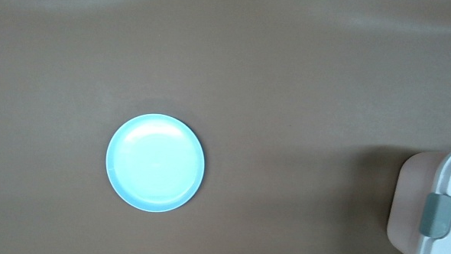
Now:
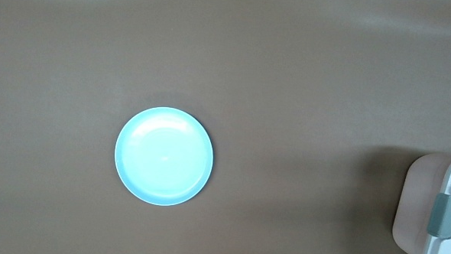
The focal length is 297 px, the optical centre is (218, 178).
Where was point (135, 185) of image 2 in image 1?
[128, 192]
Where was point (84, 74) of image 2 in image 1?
[73, 83]
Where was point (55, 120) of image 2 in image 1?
[46, 130]
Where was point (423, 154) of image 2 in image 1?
[415, 152]
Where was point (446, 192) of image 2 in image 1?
[437, 191]
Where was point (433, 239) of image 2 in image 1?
[425, 238]
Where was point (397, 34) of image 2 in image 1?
[385, 33]
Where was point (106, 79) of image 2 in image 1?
[95, 87]
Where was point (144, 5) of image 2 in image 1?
[130, 12]
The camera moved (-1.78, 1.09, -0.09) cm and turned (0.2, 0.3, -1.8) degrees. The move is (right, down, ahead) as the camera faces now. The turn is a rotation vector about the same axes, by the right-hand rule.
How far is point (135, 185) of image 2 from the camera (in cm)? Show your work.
In image 1: (128, 192)
Lens distortion: small
With the camera's turn undone = (128, 192) rotated by (-0.2, -0.3, 1.8) degrees = (126, 190)
Disparity in x = 126 - 135 = -9 px, too small to triangulate
Estimated depth ~ 57.6 cm
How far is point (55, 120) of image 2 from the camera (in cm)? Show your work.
In image 1: (46, 130)
Lens distortion: small
With the camera's turn undone = (46, 130) rotated by (-0.2, -0.3, 1.8) degrees = (46, 126)
Disparity in x = 46 - 55 = -9 px, too small to triangulate
Estimated depth ~ 56.7 cm
